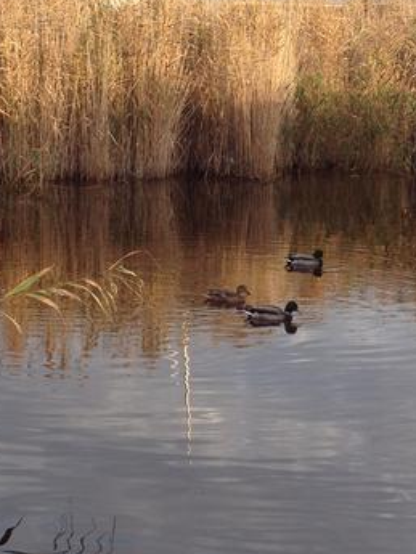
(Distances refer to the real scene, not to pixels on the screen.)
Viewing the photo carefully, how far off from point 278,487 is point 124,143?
32.9 ft

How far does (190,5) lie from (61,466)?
1069cm

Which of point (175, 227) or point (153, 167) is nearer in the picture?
point (175, 227)

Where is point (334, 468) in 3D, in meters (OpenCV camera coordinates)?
(0.53, 0.81, 5.92)

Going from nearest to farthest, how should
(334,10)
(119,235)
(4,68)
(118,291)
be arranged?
(118,291) → (119,235) → (4,68) → (334,10)

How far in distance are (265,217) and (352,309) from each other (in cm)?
422

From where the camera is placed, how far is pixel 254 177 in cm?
1609

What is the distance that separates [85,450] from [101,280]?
3.97 meters

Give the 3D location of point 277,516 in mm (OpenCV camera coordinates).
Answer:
(262, 908, 5330)

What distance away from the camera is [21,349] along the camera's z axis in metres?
7.94

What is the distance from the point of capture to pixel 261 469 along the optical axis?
5.90 m

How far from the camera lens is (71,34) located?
48.1 ft

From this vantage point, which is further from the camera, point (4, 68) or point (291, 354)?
point (4, 68)

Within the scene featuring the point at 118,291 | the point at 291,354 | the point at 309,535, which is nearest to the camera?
the point at 309,535

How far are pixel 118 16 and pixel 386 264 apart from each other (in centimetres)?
537

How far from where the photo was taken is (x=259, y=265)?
10.8 meters

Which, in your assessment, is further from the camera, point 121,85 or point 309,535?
point 121,85

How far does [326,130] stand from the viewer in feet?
55.0

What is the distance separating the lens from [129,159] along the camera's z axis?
15.4 m

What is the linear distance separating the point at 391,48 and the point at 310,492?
39.0ft

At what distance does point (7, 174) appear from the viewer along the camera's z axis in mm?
14844

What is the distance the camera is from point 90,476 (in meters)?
5.75

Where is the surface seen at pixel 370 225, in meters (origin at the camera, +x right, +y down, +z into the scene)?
(1.50, -0.48, 13.00)
